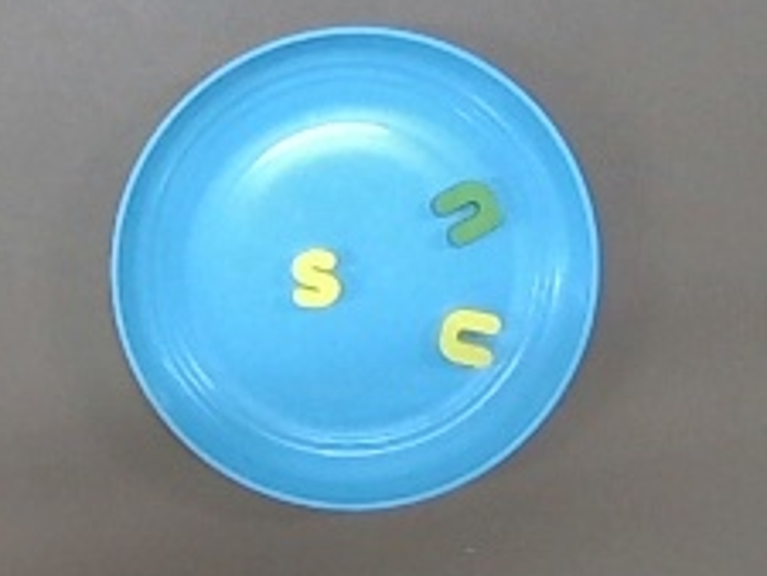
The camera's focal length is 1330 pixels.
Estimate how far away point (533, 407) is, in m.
0.540
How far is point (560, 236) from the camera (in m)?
0.540
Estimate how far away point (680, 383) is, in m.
0.563
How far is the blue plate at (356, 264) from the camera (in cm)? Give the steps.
Physical size ≈ 19.6 cm
Edges: (114, 269), (598, 269)
Size in the image = 598 - 114 = 484 px
Depth = focal length * physical size / size in the image = 1330 * 19.6 / 484 = 53.9 cm
